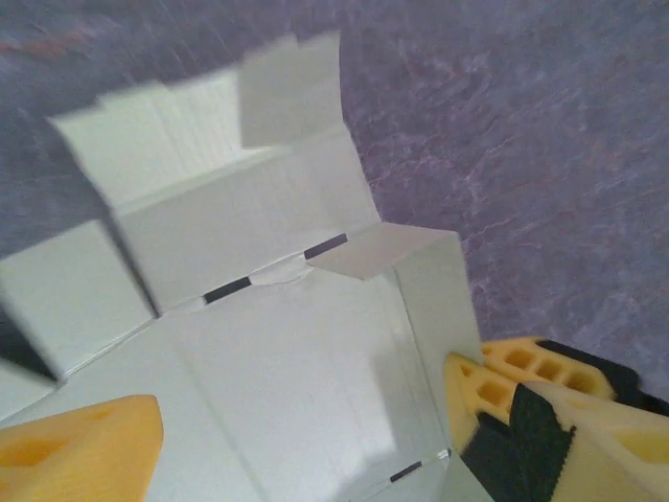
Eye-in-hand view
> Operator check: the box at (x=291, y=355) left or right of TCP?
Left.
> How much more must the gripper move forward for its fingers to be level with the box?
8.5 cm.
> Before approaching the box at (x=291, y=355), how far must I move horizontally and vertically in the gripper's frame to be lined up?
Left: 2.1 cm / down: 5.7 cm.
